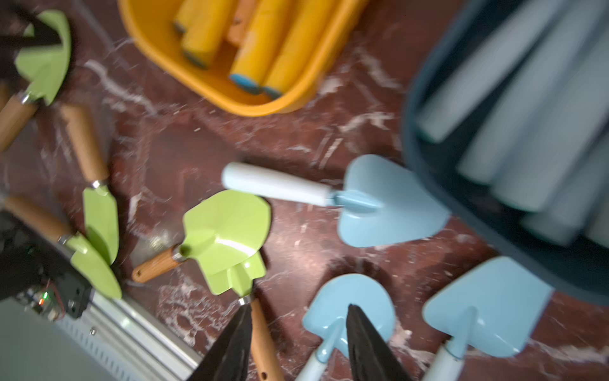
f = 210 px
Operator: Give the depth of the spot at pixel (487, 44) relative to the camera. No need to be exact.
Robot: Roughly 14 centimeters
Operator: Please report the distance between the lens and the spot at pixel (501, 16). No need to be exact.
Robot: Roughly 15 centimeters
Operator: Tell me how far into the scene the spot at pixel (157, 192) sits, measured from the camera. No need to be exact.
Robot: Roughly 26 centimeters
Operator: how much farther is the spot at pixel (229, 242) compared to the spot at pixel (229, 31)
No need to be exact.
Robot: Roughly 5 centimeters
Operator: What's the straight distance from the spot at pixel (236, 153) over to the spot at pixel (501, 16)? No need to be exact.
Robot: Roughly 23 centimeters
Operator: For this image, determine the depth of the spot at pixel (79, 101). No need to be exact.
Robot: Roughly 27 centimeters
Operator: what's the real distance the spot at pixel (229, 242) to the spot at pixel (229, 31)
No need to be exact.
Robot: Roughly 18 centimeters
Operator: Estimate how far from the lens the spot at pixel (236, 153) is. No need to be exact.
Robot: Roughly 22 centimeters
